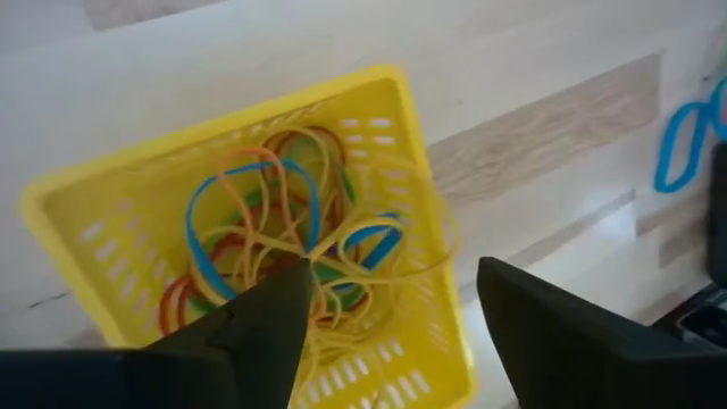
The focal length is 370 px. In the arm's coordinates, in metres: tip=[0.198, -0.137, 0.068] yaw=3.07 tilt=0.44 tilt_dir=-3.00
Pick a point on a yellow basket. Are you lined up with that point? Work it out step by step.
Yellow basket: pixel (68, 239)
Where the gripper would land: (346, 230)
Offset right in the picture ≈ -0.086 m
Offset up in the picture ≈ 0.014 m (as if seen from straight overhead; perspective puts the point's pixel below the landing spot)
Picture right, in the arm's axes = (cos(yaw), sin(yaw)) = (cos(3.07), sin(3.07)) = (-0.997, 0.072)
Picture up, in the arm's axes = (-sin(yaw), cos(yaw)) = (-0.072, -0.997)
Move = offset right × picture right + offset up × picture up = -0.086 × (-0.997, 0.072) + 0.014 × (-0.072, -0.997) = (0.085, -0.020) m
New position = tip + move = (0.198, -0.137) + (0.085, -0.020) = (0.283, -0.157) m
Distance to move = √(0.085² + (-0.020)²) = 0.087 m
Lined up (within 0.02 m)? 0.087 ≥ 0.02, so no
